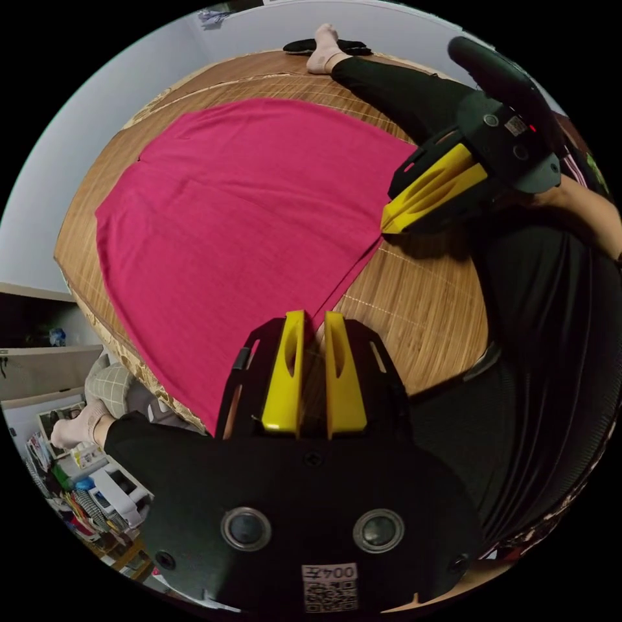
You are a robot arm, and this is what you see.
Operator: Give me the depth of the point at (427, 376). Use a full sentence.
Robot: The point at (427, 376) sits 302 mm from the camera.
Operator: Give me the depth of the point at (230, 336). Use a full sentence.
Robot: The point at (230, 336) sits 305 mm from the camera.
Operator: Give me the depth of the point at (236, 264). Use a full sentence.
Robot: The point at (236, 264) sits 313 mm from the camera.
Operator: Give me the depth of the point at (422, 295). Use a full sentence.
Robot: The point at (422, 295) sits 308 mm from the camera.
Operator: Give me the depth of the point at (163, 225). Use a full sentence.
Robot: The point at (163, 225) sits 323 mm from the camera.
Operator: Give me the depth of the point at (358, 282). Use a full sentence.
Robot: The point at (358, 282) sits 308 mm from the camera.
